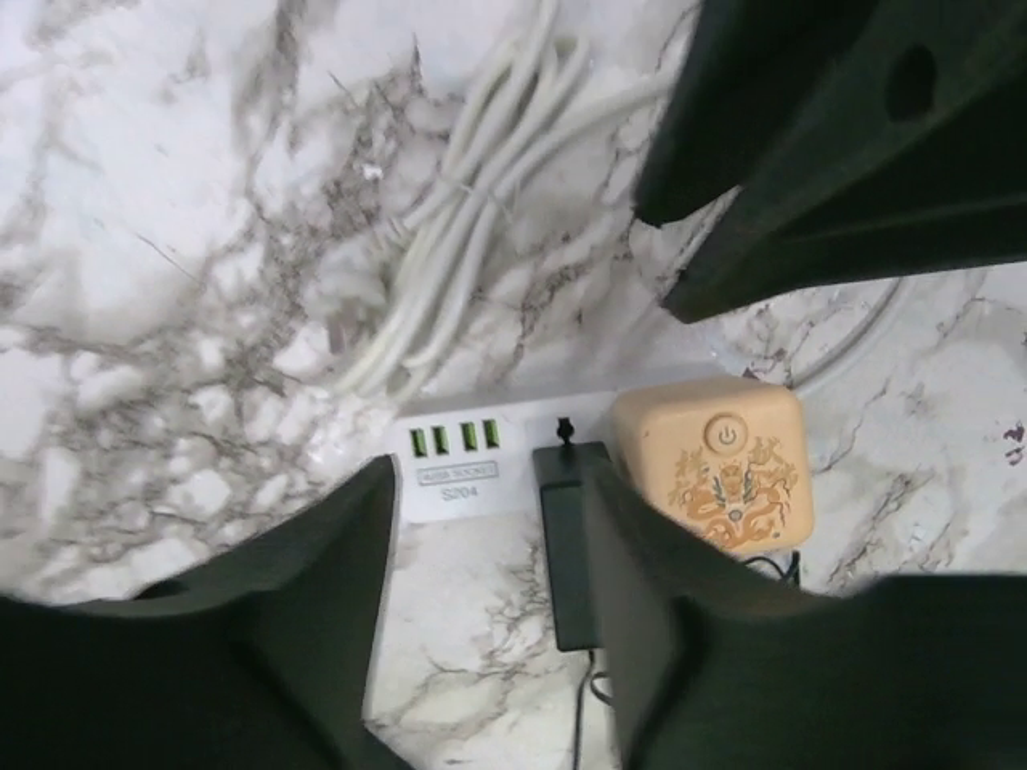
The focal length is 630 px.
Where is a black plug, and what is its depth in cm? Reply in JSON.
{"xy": [557, 464], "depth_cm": 24.8}
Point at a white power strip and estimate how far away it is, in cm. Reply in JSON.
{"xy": [466, 448], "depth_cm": 27.1}
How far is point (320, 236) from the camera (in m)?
0.28
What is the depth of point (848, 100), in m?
0.09
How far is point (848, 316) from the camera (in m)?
0.29
